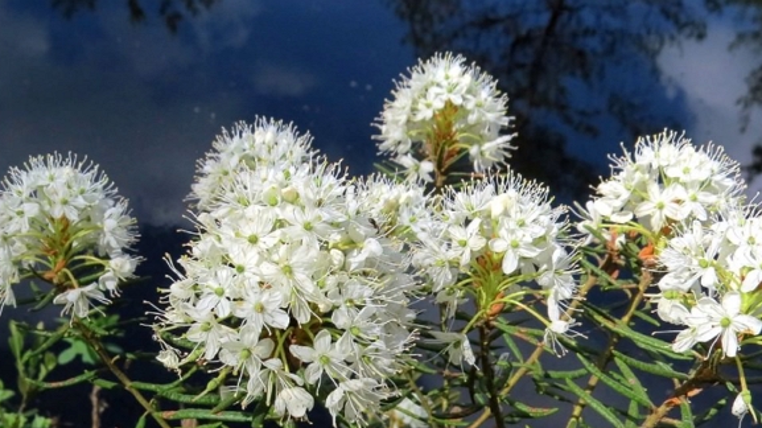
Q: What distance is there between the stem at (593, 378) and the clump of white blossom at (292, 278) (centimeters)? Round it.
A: Around 8 centimeters
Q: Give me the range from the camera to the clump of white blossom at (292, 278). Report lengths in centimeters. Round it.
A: Around 20 centimeters
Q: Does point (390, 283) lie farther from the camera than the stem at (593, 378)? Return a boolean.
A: False
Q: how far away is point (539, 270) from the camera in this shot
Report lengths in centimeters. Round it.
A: Around 23 centimeters
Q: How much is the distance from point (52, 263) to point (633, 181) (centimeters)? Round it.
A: Around 12 centimeters
